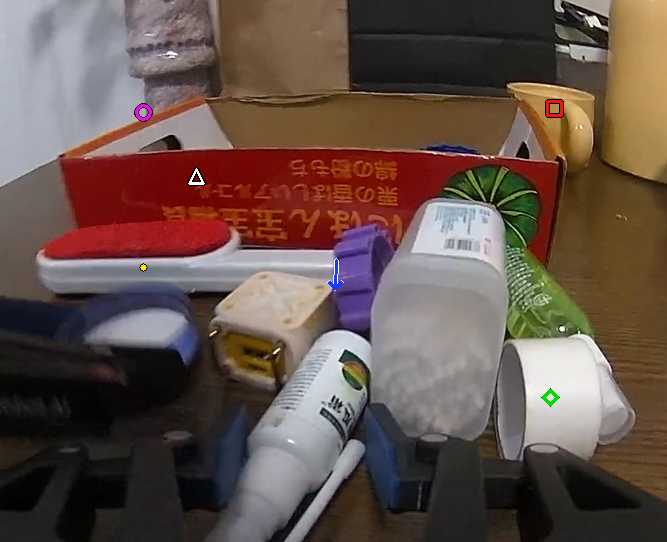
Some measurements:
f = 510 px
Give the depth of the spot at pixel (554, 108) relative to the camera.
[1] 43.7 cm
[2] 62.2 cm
1
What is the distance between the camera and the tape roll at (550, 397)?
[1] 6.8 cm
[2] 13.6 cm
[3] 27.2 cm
2
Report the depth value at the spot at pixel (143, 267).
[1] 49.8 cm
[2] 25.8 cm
2
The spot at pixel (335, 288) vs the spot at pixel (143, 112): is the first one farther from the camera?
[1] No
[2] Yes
1
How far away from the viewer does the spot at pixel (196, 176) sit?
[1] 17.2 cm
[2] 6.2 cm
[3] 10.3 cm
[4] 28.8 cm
4
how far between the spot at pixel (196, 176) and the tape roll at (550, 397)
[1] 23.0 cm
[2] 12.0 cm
1
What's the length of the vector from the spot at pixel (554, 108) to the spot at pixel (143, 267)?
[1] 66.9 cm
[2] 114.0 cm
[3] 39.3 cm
3
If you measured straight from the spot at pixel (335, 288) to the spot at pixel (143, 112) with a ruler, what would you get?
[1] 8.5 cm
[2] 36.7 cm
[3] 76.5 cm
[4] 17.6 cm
3
